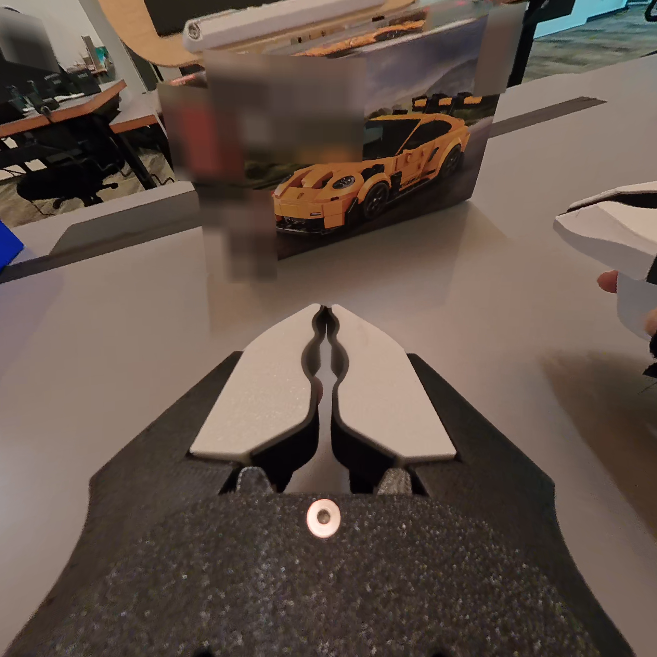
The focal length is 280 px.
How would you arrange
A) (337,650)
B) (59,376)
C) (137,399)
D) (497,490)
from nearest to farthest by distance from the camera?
(337,650) → (497,490) → (137,399) → (59,376)

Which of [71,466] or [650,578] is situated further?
[71,466]

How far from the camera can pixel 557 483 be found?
0.442 ft

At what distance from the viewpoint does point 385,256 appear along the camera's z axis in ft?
0.880

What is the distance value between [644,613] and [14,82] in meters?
2.291

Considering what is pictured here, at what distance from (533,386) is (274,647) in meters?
0.185

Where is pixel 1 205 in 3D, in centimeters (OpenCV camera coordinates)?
(-350.3, -132.3, 295.6)

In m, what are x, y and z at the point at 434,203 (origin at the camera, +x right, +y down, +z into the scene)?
(0.111, -0.131, 0.290)

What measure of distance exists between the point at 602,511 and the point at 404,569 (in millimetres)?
147

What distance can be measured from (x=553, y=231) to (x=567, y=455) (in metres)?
0.207

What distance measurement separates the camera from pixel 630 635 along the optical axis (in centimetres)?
10.2

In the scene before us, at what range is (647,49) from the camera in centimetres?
280.1

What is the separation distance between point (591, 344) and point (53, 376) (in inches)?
16.14

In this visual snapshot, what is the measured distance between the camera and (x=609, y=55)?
112.99 inches

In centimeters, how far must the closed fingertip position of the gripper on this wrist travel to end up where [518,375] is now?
12.9

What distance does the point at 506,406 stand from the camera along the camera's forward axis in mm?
162

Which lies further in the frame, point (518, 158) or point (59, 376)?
point (518, 158)

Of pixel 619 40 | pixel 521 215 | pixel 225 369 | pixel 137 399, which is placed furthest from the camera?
pixel 619 40

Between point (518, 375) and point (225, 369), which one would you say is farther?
point (518, 375)

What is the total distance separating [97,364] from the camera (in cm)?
23.7

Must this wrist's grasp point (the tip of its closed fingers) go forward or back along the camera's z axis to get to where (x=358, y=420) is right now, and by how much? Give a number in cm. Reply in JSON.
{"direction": "back", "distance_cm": 7.2}

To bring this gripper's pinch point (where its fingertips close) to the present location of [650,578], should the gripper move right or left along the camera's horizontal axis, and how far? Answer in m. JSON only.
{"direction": "right", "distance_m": 0.130}

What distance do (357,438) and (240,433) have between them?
0.029m

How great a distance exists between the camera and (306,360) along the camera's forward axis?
0.304 ft

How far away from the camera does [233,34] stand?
0.894ft

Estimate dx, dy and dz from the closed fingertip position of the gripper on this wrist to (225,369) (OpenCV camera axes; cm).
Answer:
(-3.2, 2.2, -5.6)

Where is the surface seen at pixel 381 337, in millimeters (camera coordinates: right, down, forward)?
(20, 3, 104)
